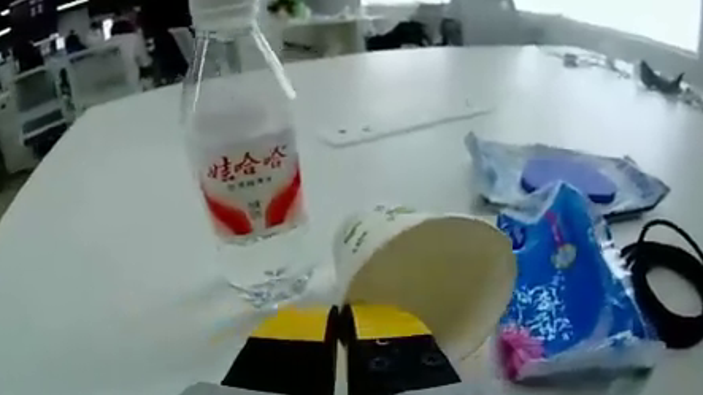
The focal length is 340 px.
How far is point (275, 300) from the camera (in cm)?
18.5
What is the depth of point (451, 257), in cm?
11.5
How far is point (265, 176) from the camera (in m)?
0.144
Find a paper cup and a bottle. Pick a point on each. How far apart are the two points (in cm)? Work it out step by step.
Paper cup: at (440, 267), depth ≈ 11.5 cm
Bottle: at (238, 97), depth ≈ 13.2 cm
Difference in the image plane ≈ 10.1 cm
Depth difference = 13.2 − 11.5 = 1.7 cm
Total distance = √(difference in the image plane² + depth difference²) = √(10.1² + 1.7²) = 10.2 cm
